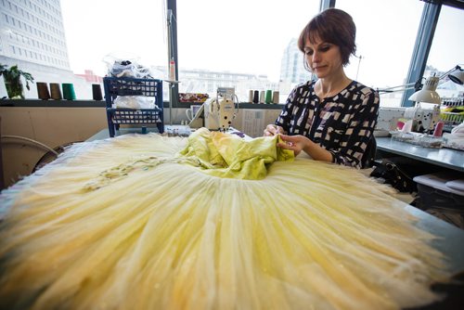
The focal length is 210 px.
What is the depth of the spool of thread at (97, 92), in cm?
195.8
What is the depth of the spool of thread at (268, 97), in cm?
253.3
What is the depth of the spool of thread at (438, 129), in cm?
220.3
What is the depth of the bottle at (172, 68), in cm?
189.6
